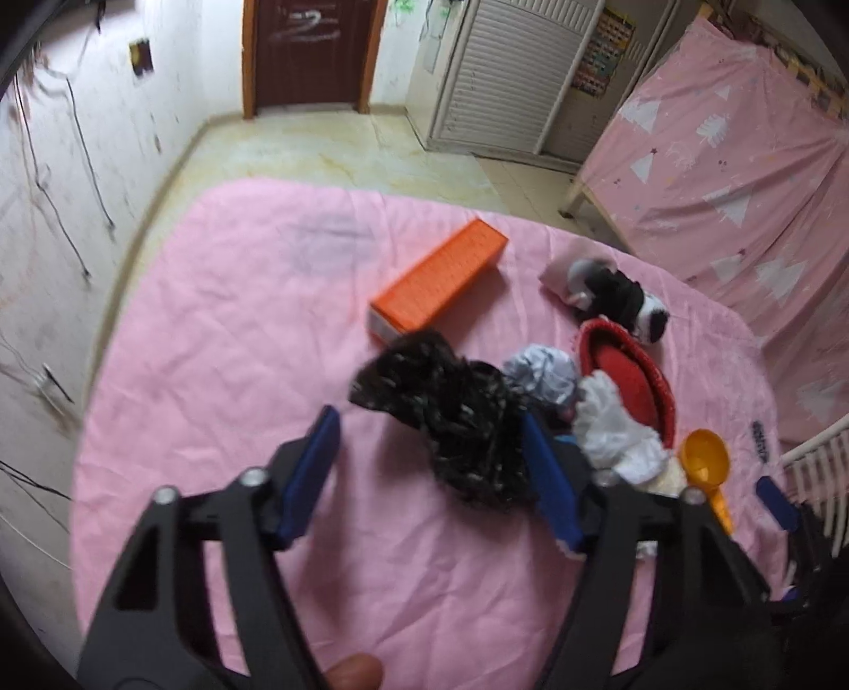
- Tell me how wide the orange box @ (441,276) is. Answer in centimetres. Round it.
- About 3 centimetres across.
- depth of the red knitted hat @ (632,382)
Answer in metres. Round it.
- Depth: 0.10 metres.
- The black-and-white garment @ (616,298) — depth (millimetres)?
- Its depth is about 170 millimetres.
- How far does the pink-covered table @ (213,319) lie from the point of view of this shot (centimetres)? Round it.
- 14 centimetres or so.
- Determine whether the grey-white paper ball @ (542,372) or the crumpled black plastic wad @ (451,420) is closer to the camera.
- The closer one is the crumpled black plastic wad.
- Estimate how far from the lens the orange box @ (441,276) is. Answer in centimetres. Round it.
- About 15 centimetres from the camera.
